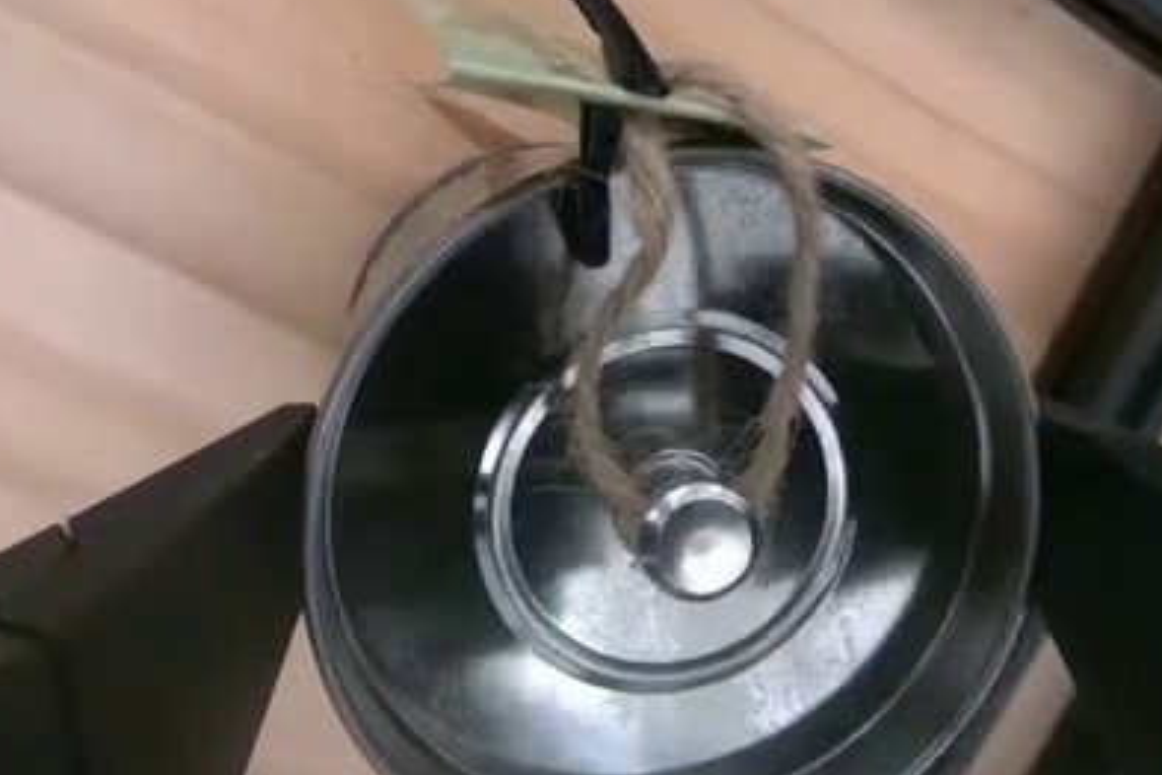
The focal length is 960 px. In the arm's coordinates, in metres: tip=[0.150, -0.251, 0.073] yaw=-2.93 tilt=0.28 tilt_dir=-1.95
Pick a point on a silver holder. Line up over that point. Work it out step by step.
Silver holder: pixel (669, 492)
Going straight down, the gripper lands at: (662, 440)
Gap right in the picture ≈ -0.005 m
Gap up in the picture ≈ 0.001 m
Picture right, in the arm's axes = (cos(yaw), sin(yaw)) = (cos(-2.93), sin(-2.93)) = (-0.978, -0.210)
Picture up, in the arm's axes = (-sin(yaw), cos(yaw)) = (0.210, -0.978)
Move = gap right * picture right + gap up * picture up = -0.005 * (-0.978, -0.210) + 0.001 * (0.210, -0.978) = (0.005, 0.000) m
Goal = tip + move = (0.150, -0.251) + (0.005, 0.000) = (0.155, -0.251) m
Distance to move = sqrt(0.005^2 + 0.000^2) = 0.005 m
Already lined up (within 0.02 m)? 0.005 < 0.02, so yes
